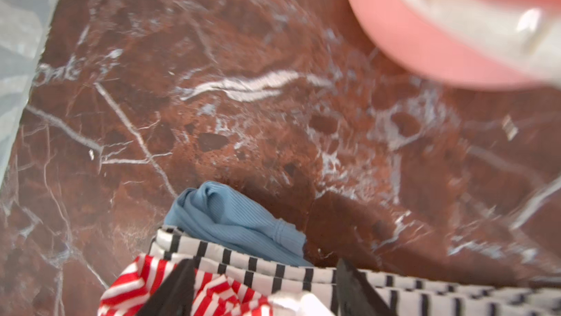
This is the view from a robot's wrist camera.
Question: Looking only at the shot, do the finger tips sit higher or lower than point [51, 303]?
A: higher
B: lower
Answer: A

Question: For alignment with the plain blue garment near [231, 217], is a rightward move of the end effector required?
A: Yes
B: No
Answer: B

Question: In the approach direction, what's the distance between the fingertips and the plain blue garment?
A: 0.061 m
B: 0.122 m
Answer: A

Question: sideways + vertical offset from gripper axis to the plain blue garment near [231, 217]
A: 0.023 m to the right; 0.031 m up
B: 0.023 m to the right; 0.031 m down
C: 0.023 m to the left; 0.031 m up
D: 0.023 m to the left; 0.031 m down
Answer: D

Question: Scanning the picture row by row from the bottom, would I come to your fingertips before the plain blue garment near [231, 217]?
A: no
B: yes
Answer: B

